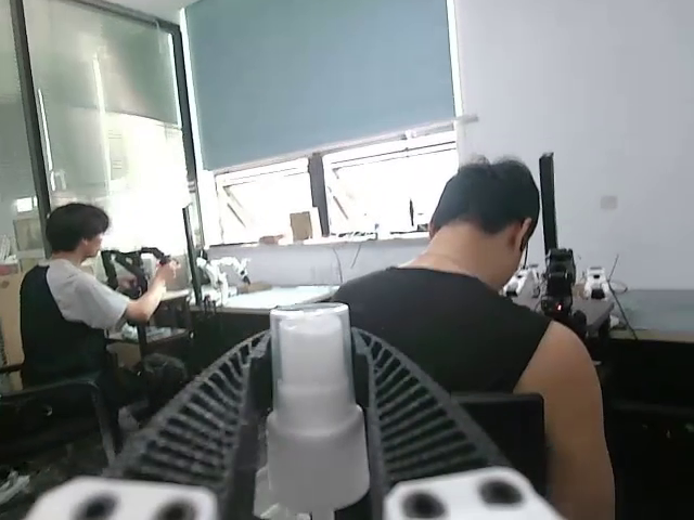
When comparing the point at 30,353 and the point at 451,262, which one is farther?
the point at 30,353

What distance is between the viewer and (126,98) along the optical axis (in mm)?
3174

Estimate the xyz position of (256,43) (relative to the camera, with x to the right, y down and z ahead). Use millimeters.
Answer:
(-484, -1250, 2907)

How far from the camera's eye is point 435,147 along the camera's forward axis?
8.036 ft

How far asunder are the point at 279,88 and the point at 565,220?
1.722 m

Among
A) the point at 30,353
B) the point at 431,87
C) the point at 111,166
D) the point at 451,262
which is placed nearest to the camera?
the point at 451,262

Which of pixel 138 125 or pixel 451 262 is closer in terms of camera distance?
pixel 451 262

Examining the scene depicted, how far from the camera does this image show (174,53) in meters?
3.357

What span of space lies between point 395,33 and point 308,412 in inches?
101.19

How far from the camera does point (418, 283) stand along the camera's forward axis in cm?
68.4

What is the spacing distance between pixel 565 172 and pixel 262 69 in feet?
5.875

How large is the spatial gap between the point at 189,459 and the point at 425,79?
2.488m

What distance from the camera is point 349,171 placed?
108.57 inches

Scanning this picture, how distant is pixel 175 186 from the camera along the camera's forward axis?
3.358 metres

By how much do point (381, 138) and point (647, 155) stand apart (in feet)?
3.933

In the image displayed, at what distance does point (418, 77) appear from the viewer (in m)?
2.389

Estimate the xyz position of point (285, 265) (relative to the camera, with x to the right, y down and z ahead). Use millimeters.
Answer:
(-334, 64, 3095)

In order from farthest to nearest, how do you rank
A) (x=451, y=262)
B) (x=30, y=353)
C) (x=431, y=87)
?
(x=431, y=87) > (x=30, y=353) > (x=451, y=262)

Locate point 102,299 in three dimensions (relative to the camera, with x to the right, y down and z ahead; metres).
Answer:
(-0.870, 0.161, 1.821)

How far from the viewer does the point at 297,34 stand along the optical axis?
272.8 centimetres

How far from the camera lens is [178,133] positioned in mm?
3384

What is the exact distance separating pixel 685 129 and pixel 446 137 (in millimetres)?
954

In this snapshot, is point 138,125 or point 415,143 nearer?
point 415,143
